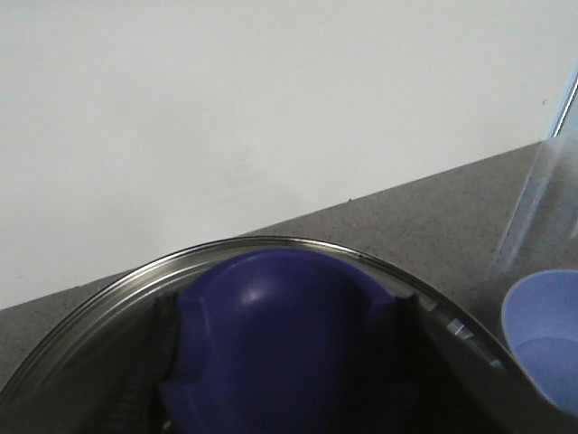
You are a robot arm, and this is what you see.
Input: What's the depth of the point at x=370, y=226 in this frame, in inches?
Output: 18.6 inches
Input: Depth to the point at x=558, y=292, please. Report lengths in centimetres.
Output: 33.2 centimetres
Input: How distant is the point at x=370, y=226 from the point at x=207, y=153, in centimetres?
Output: 19.2 centimetres
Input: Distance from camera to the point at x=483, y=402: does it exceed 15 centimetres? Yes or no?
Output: no
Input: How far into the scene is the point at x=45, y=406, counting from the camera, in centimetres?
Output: 6.6 centimetres
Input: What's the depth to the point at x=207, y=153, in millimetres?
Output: 387 millimetres
